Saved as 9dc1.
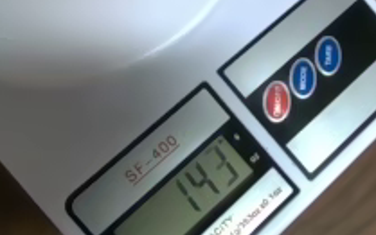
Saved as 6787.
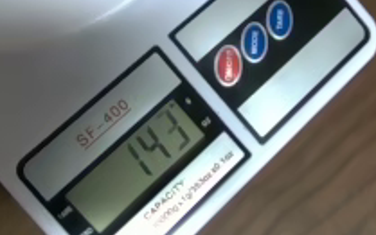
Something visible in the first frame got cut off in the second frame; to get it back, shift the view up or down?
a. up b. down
a.

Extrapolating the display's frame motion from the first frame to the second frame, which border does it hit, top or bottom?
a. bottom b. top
b.

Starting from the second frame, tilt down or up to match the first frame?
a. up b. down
a.

